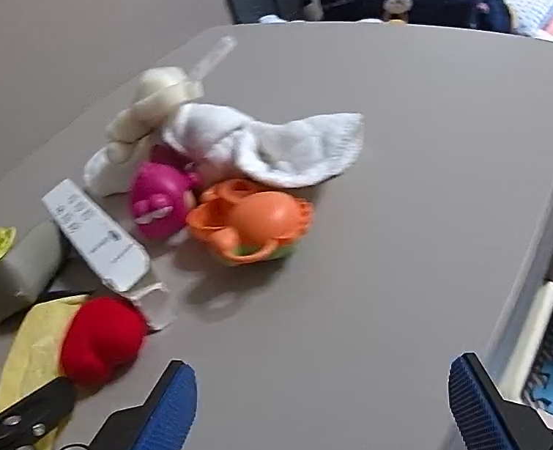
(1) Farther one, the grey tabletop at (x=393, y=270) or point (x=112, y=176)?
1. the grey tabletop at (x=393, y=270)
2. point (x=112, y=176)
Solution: 2
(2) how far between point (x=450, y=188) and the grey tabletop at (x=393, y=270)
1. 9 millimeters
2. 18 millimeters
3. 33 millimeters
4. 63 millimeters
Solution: 4
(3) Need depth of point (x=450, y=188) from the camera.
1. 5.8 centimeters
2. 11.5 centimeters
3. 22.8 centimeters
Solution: 3
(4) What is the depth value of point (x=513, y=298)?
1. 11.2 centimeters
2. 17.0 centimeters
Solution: 2
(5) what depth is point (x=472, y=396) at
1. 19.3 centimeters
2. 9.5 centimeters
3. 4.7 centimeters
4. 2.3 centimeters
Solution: 2
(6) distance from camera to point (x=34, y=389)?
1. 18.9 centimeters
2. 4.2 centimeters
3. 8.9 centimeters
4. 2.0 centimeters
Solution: 1
